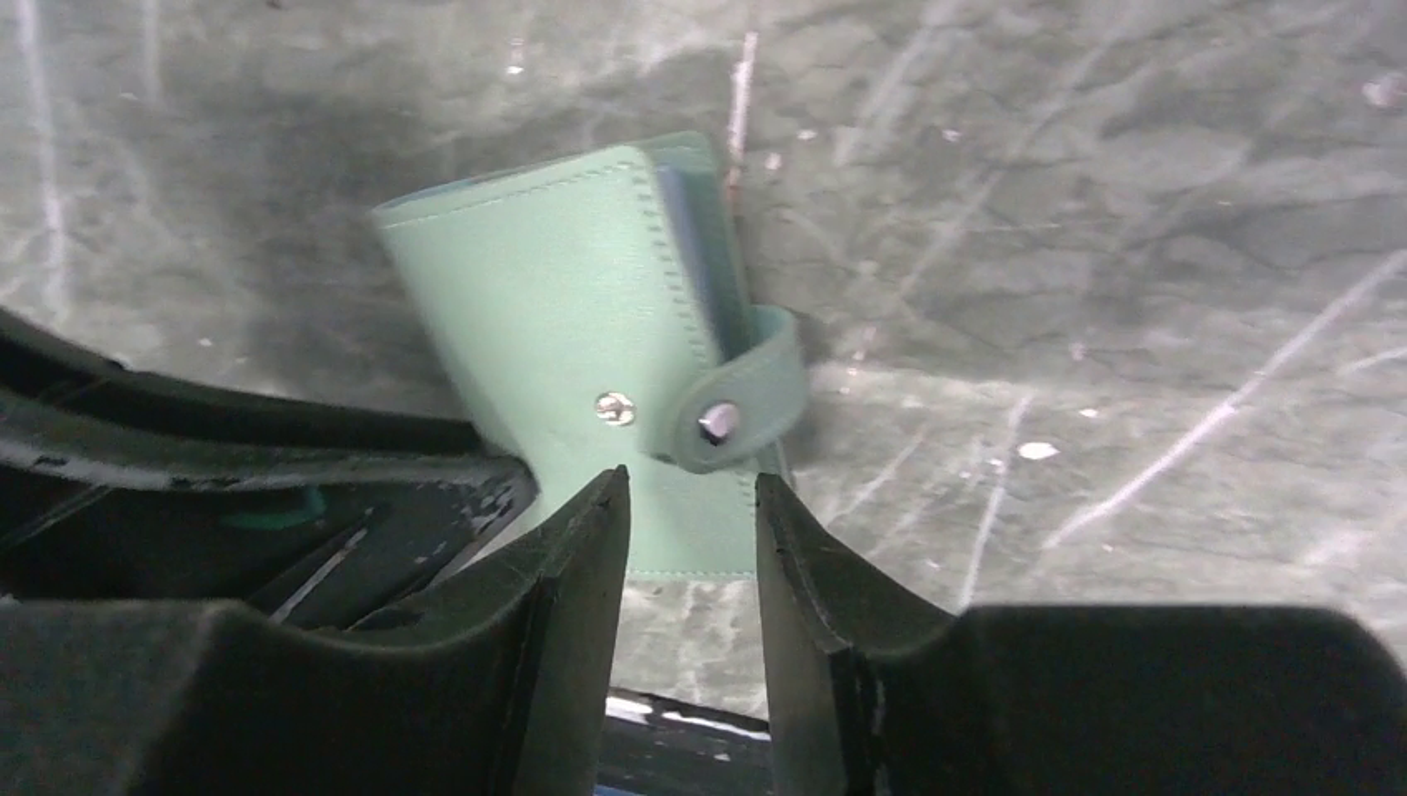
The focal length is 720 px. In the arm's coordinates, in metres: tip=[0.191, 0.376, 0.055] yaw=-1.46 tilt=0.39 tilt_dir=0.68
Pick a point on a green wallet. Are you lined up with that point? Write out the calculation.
Green wallet: pixel (618, 357)
Going straight down, the gripper lands at: (689, 482)
Gap right in the picture ≈ -0.017 m
Gap up in the picture ≈ 0.022 m
Picture right, in the arm's axes = (cos(yaw), sin(yaw)) = (cos(-1.46), sin(-1.46)) = (0.111, -0.994)
Picture up, in the arm's axes = (-sin(yaw), cos(yaw)) = (0.994, 0.111)
Move = gap right × picture right + gap up × picture up = -0.017 × (0.111, -0.994) + 0.022 × (0.994, 0.111) = (0.020, 0.019) m
Goal = tip + move = (0.191, 0.376) + (0.020, 0.019) = (0.211, 0.395) m
Distance to move = √(0.020² + 0.019²) = 0.028 m
Lined up (within 0.02 m)? 0.028 ≥ 0.02, so no
